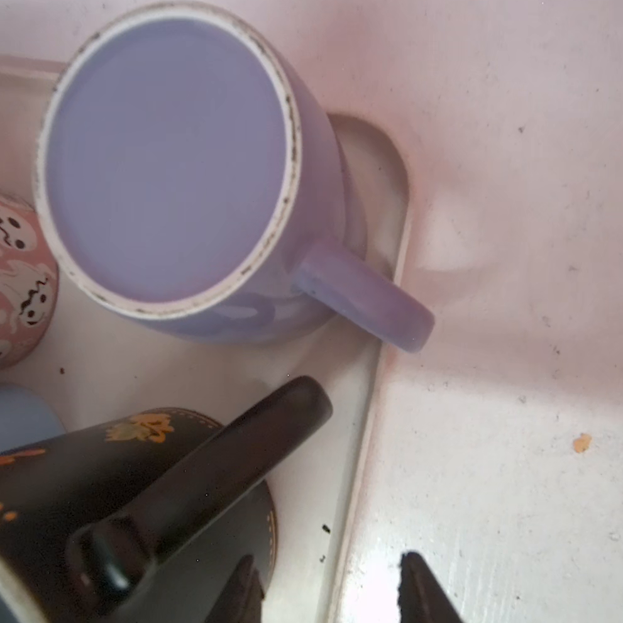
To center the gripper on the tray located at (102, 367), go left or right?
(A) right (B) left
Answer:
(B)
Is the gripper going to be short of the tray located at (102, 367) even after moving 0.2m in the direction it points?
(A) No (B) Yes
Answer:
(A)
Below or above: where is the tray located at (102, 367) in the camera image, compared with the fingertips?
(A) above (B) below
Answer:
(A)
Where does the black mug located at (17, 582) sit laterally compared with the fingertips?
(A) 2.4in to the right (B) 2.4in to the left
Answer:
(B)
